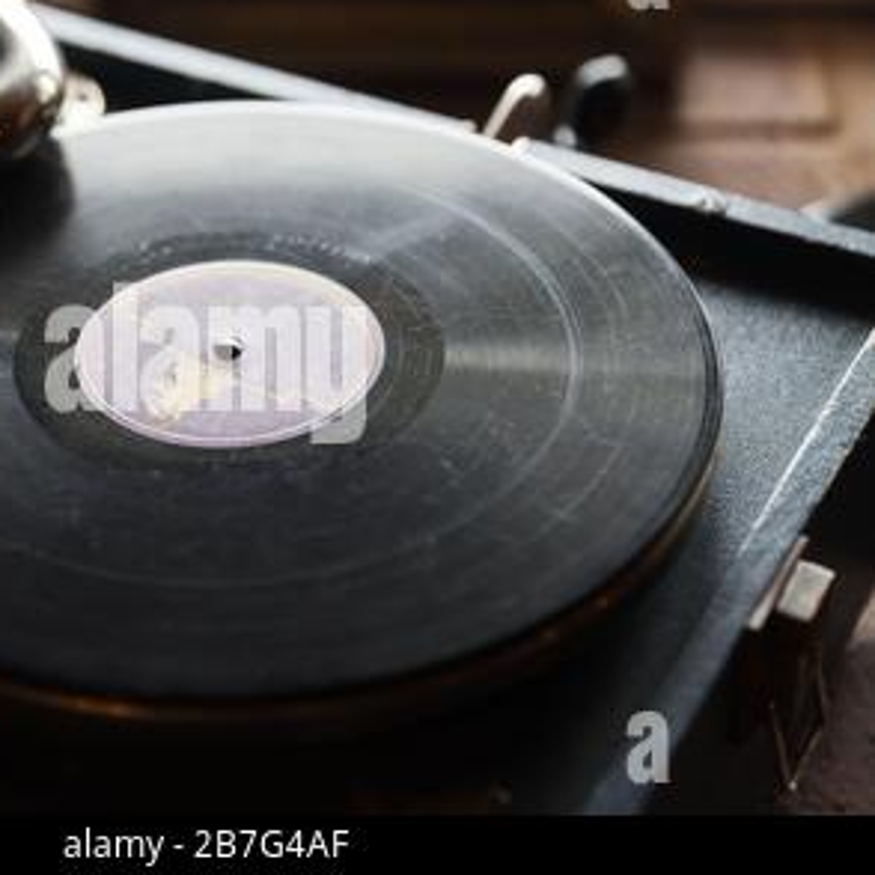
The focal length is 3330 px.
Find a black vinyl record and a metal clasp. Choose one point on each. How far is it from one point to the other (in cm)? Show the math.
Black vinyl record: pixel (299, 525), depth ≈ 82.8 cm
Metal clasp: pixel (790, 665), depth ≈ 84.0 cm
Difference in the image plane ≈ 12.9 cm
Depth difference = 84.0 - 82.8 = 1.2 cm
Distance = √(difference in the image plane² + depth difference²) = √(12.9² + 1.2²) = 13.0 cm
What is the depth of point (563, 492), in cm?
83.6
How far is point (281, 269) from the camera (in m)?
0.930
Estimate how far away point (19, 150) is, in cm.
95.5
